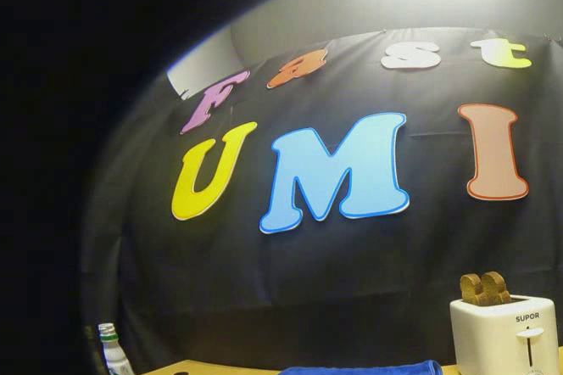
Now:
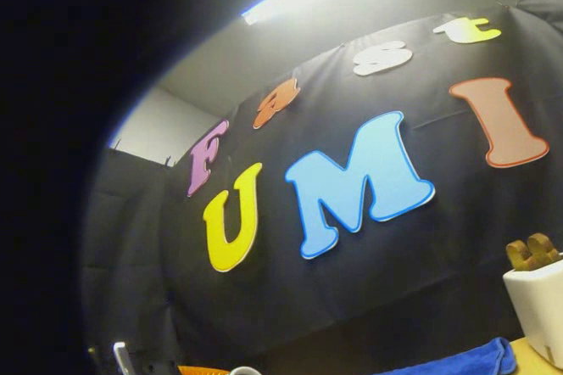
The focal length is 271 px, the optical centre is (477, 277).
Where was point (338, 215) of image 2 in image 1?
[308, 199]
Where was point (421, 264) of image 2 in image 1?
[371, 271]
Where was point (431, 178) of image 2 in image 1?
[409, 190]
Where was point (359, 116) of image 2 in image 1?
[365, 107]
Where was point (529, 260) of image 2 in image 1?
[481, 296]
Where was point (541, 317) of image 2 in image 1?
[479, 351]
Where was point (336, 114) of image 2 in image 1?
[346, 98]
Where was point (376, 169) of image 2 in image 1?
[361, 165]
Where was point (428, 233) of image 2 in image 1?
[388, 243]
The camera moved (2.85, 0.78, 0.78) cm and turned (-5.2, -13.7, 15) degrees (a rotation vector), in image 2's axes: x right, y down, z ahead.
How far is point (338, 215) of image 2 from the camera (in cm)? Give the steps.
Same point in image 1: (308, 199)
Lens distortion: too large to triangulate
Estimated depth ~ 59.1 cm
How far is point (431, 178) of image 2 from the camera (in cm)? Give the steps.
Same point in image 1: (409, 190)
Lens distortion: too large to triangulate
Estimated depth ~ 60.3 cm
